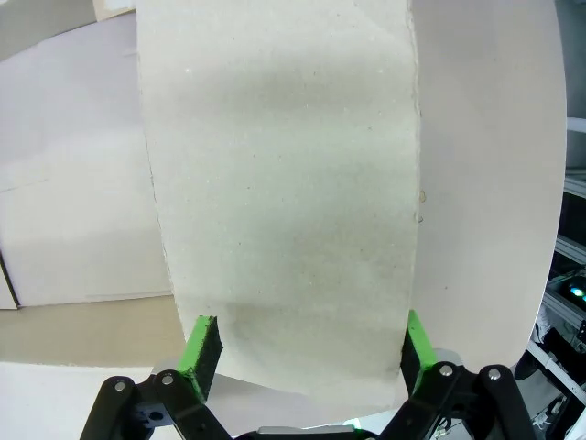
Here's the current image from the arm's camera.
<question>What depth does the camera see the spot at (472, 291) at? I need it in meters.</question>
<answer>Close to 0.323 meters.</answer>
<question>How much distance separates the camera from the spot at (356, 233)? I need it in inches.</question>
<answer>The camera is 4.3 inches from the spot at (356, 233).</answer>
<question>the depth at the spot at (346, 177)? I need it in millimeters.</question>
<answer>The camera is 105 millimeters from the spot at (346, 177).</answer>
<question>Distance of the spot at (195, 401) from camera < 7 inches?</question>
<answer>Yes</answer>
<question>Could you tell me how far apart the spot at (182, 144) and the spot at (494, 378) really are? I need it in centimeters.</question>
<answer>It comes to 13.7 centimeters.</answer>
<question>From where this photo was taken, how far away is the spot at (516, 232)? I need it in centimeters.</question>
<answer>About 30.7 centimeters from the camera.</answer>
